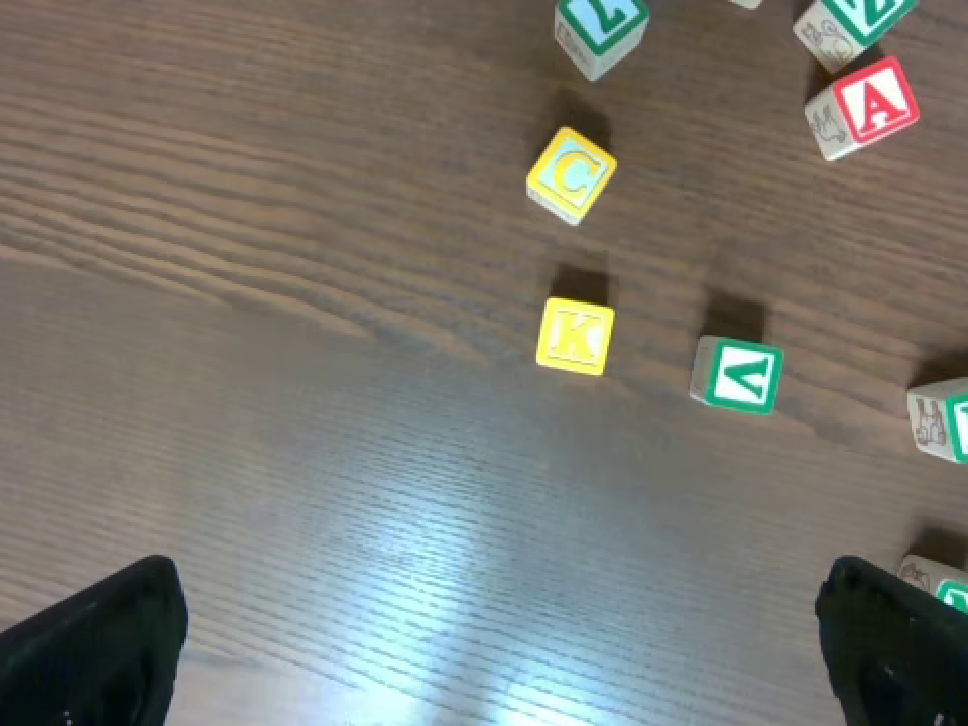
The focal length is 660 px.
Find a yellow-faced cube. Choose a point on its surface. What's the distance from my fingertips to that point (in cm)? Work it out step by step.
Where the fingertips would meet: at (488, 595), depth ≈ 9.5 cm
Yellow-faced cube: at (573, 170), depth ≈ 28.3 cm
Ahead = object depth - fingertip depth = 28.3 - 9.5 = 18.8 cm
Right of the fingertips ≈ 3.5 cm
Down from the fingertips ≈ -11.7 cm
Total distance = sqrt(ahead^2 + right^2 + down^2) = sqrt(18.8^2 + 3.5^2 + (-11.7)^2) = 22.4 cm
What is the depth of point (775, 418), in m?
0.316
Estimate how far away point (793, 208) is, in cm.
30.8
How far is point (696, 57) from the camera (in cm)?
30.6
